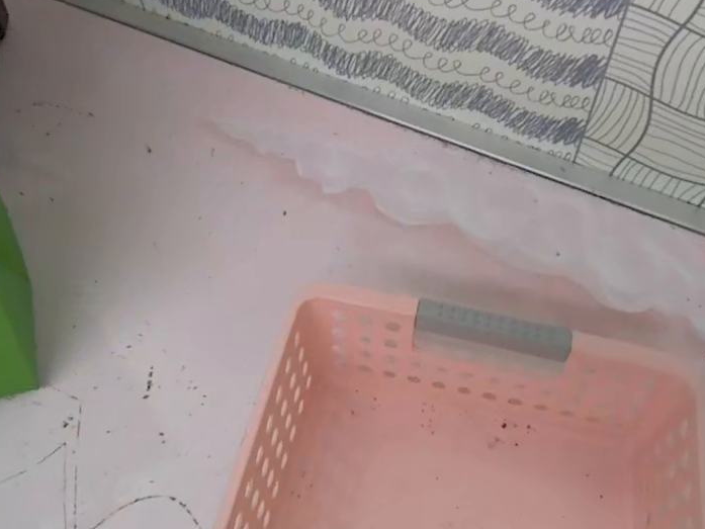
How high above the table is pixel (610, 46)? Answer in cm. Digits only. 9.2
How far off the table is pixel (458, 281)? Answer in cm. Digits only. 0.0
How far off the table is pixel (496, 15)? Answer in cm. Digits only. 8.9
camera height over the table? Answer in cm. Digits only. 38.6
